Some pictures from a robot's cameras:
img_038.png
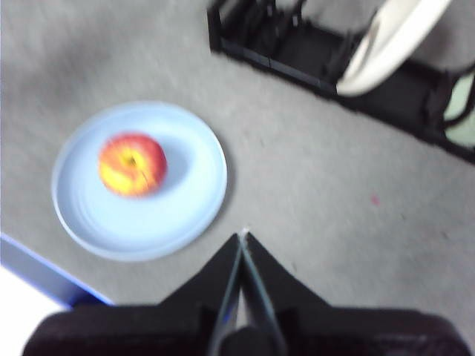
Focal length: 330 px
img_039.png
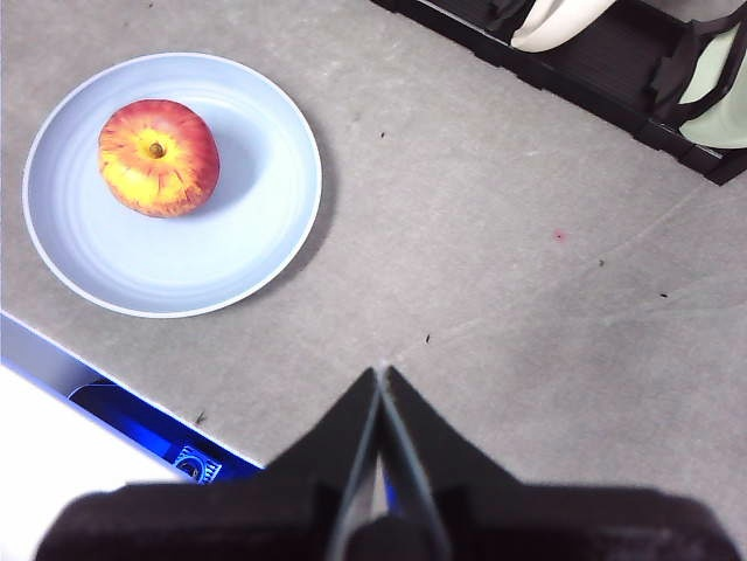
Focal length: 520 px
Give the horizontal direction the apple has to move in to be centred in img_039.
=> Right.
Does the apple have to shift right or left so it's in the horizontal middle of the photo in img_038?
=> Right.
